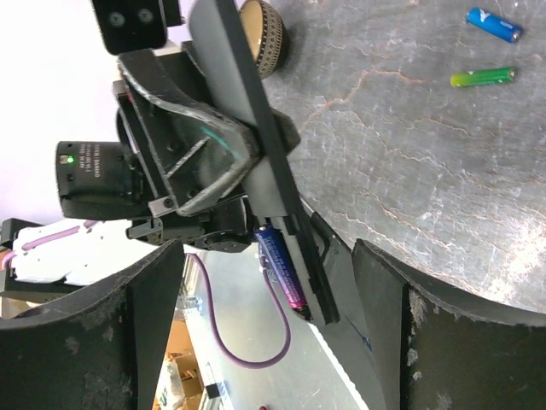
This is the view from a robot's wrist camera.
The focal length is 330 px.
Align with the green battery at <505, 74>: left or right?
I'd say right.

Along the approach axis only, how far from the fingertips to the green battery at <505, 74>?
About 5.2 inches, forward only.

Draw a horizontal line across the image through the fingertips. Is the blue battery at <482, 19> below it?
No.

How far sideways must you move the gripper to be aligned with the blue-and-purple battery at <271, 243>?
Roughly 0.1 inches right.

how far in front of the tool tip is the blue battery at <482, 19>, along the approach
The blue battery at <482, 19>: 6.8 inches.

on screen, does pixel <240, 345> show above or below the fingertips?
Pixel <240, 345> appears below the fingertips in the image.

